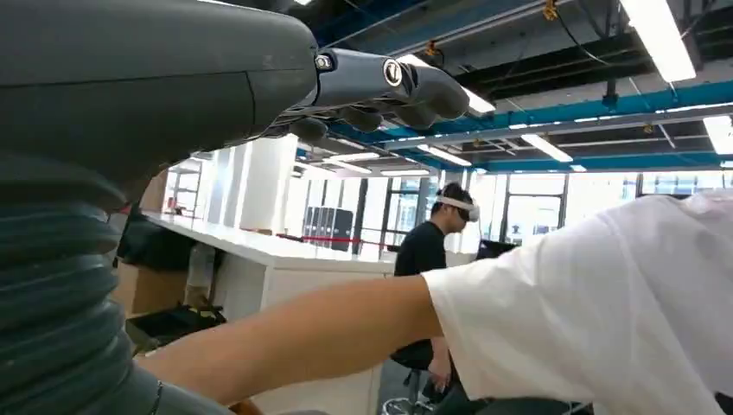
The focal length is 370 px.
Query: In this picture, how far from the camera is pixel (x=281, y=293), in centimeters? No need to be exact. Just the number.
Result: 45
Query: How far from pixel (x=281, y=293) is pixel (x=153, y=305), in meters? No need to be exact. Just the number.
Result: 0.71
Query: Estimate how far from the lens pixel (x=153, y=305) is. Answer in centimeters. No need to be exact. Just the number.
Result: 96
